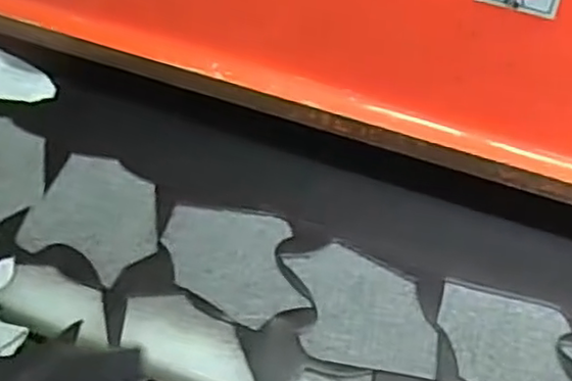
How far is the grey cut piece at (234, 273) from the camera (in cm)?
55.4
